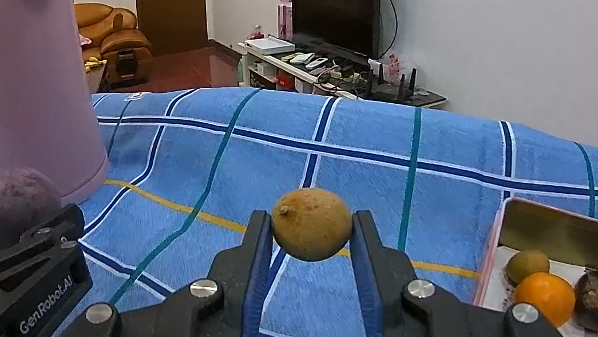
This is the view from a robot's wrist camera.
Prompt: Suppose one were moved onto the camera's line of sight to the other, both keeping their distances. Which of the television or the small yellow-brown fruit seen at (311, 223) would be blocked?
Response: the television

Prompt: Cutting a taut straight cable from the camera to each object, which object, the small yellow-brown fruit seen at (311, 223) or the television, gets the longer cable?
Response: the television

